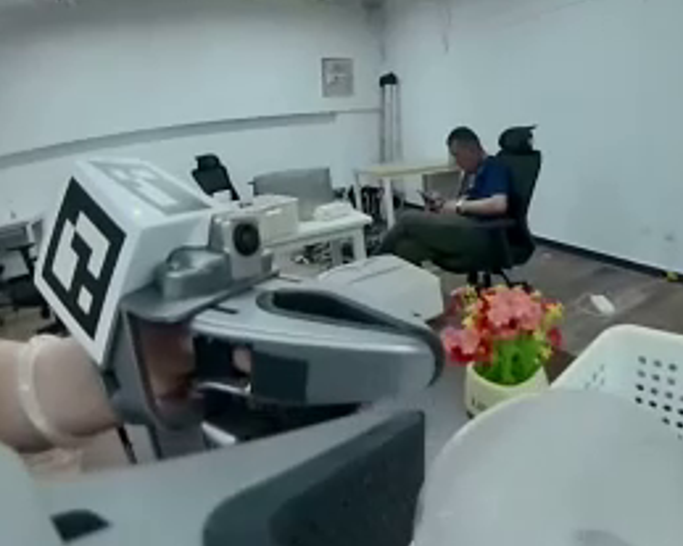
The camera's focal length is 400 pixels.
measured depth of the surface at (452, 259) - 2.08 meters
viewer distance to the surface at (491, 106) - 3.50 meters
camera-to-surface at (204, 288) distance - 0.20 meters
